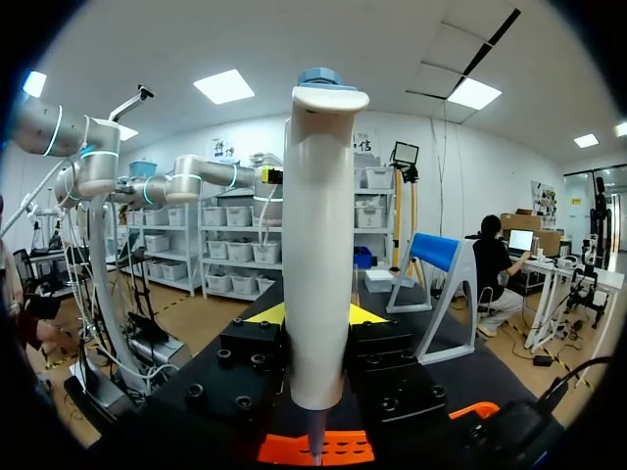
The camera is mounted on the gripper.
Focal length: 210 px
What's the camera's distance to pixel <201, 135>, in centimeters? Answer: 285 centimeters
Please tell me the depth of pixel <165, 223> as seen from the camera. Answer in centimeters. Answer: 260 centimeters
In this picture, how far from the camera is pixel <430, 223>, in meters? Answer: 2.54 meters
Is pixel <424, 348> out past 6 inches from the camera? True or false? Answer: true
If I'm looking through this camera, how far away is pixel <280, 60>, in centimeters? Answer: 152 centimeters
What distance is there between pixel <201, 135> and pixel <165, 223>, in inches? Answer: 62 inches
